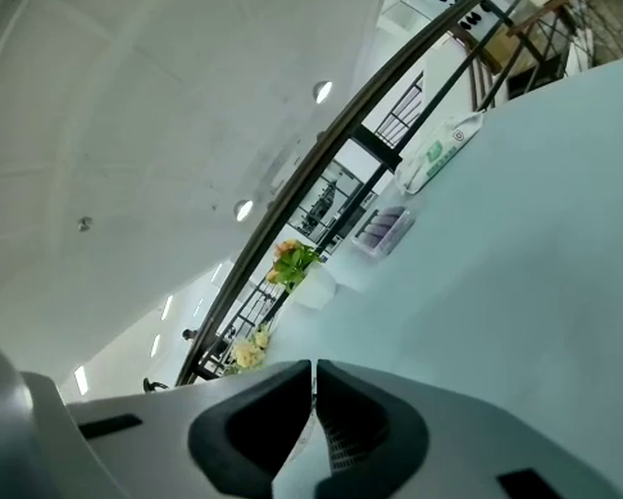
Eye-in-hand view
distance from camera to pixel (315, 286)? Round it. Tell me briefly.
From the lens, pixel (315, 286) is about 0.34 metres away.

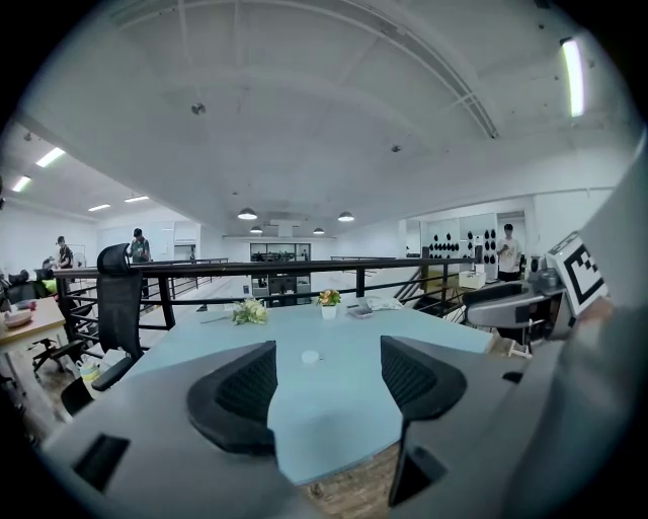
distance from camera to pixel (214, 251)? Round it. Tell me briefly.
From the lens, pixel (214, 251) is about 5.02 metres away.

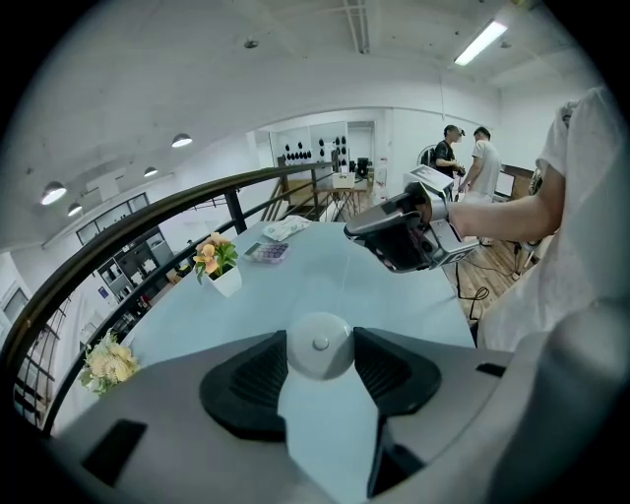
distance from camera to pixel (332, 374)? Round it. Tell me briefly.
From the lens, pixel (332, 374) is about 0.08 metres away.

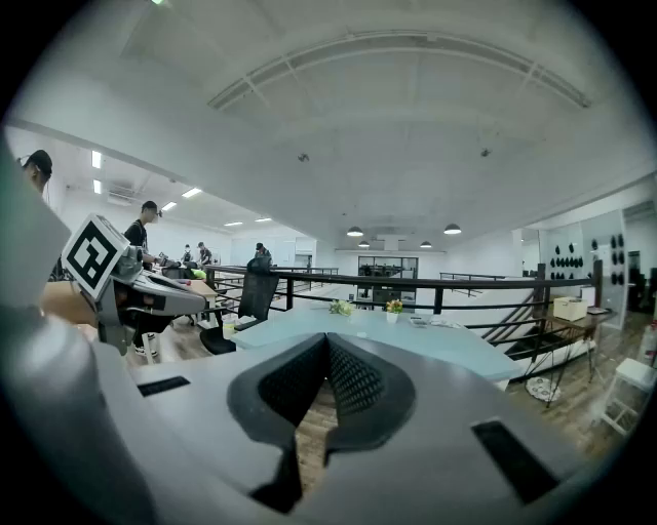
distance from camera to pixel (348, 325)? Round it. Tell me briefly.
From the lens, pixel (348, 325) is about 0.86 metres away.

